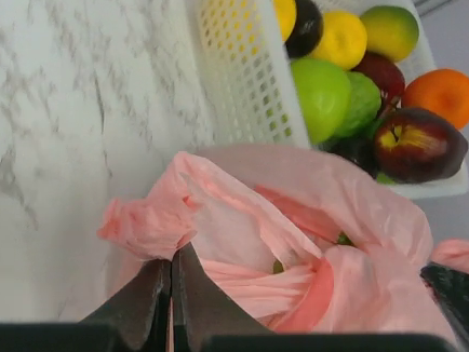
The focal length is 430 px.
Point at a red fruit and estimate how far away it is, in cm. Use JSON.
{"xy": [420, 148], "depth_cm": 39.1}
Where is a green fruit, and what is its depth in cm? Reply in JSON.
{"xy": [322, 83], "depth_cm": 37.7}
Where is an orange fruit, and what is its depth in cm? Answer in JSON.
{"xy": [442, 91], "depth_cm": 45.7}
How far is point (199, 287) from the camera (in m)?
0.102
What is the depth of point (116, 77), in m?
0.332
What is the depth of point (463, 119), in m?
0.460
